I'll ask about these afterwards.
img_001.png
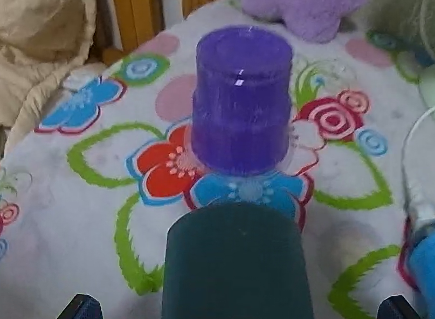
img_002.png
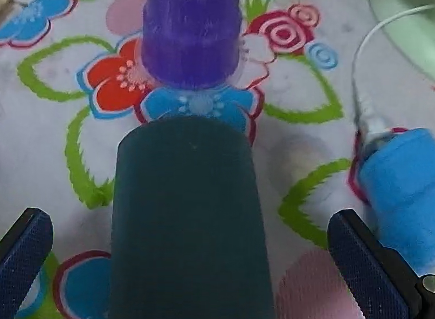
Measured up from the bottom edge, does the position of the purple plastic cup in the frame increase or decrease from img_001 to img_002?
increase
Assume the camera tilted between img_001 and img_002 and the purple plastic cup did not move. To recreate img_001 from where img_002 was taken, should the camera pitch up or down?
up
